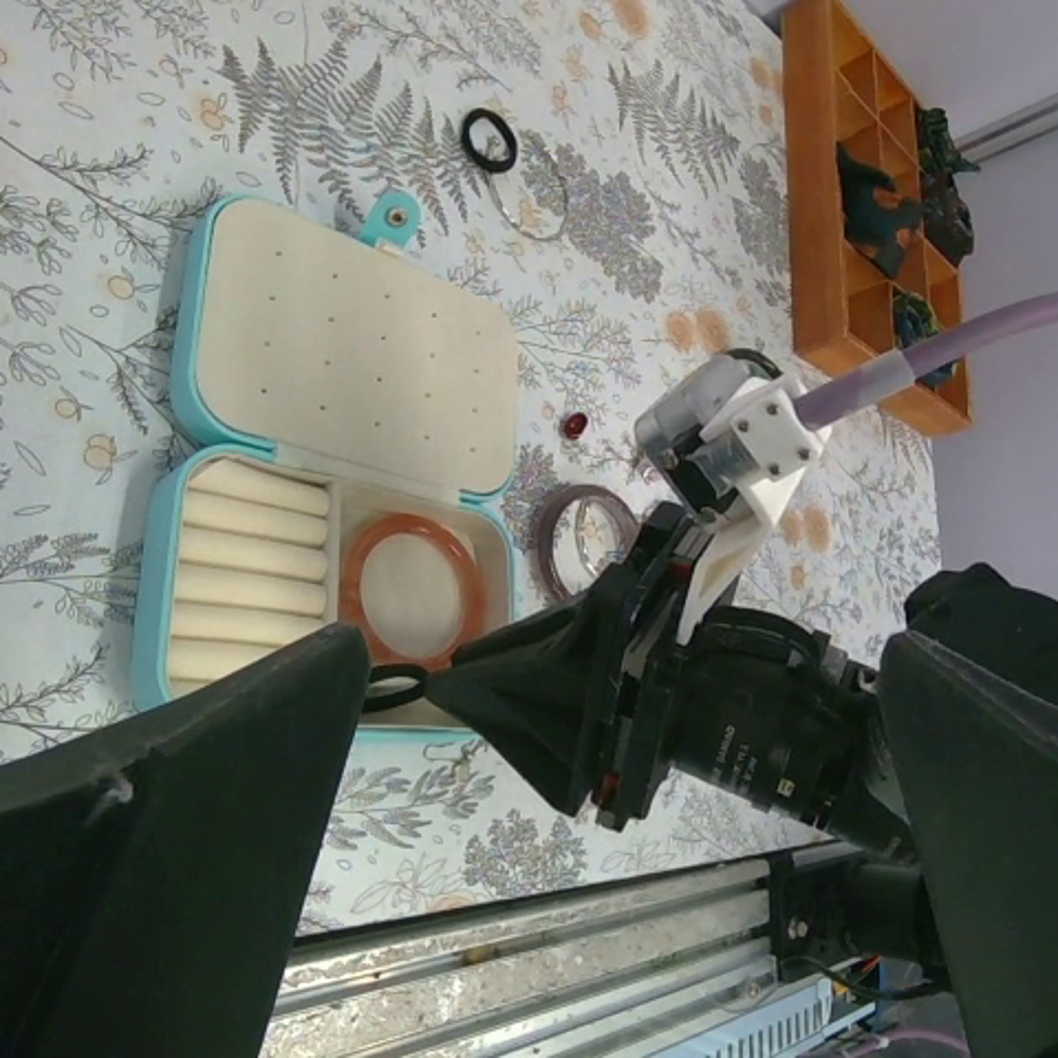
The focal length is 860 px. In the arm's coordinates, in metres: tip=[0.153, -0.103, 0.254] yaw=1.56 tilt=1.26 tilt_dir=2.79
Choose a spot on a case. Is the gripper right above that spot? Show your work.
Case: at (342, 373)
Going straight down, the gripper lands at: (133, 701)
Error right in the image ≈ 0.056 m
Error up in the image ≈ 0.141 m
Image right, in the arm's axes = (cos(yaw), sin(yaw)) = (cos(1.56), sin(1.56)) = (0.011, 1.000)
Image up, in the arm's axes = (-sin(yaw), cos(yaw)) = (-1.000, 0.011)
Move = error right · image right + error up · image up = 0.056 · (0.011, 1.000) + 0.141 · (-1.000, 0.011) = (-0.140, 0.058) m
Target = tip + move = (0.153, -0.103) + (-0.140, 0.058) = (0.013, -0.045) m
Distance to move = √((-0.140)² + 0.058²) = 0.152 m
Lined up (within 0.02 m)? 0.152 ≥ 0.02, so no
